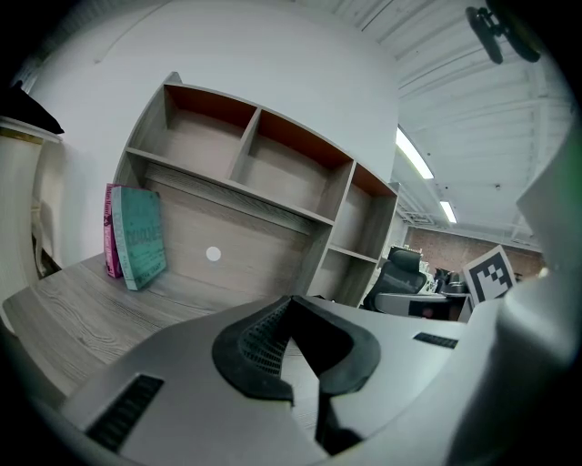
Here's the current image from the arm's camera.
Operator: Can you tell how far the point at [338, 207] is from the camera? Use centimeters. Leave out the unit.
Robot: 38.5
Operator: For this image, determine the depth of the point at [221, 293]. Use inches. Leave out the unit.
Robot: 16.0
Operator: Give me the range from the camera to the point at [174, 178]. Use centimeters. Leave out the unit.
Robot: 34.1
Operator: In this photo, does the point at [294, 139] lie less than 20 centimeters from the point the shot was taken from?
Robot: No
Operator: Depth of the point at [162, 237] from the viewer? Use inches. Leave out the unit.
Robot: 14.2
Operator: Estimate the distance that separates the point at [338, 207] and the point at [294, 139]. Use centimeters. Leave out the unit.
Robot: 25.1
